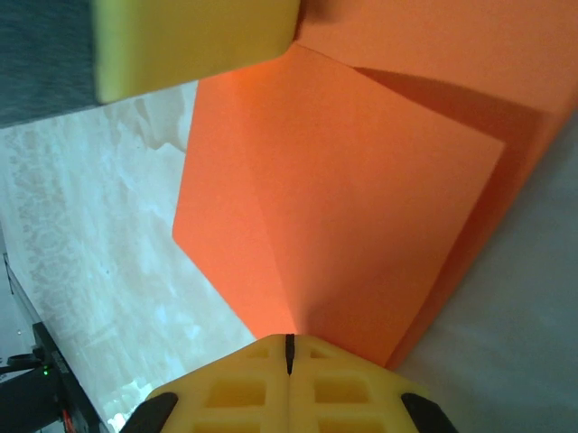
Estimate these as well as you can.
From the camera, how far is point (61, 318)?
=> Approximately 36.1 cm
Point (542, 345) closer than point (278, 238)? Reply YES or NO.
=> YES
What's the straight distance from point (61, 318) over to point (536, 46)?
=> Approximately 42.9 cm
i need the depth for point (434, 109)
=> Approximately 6.6 cm
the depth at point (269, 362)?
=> Approximately 7.5 cm
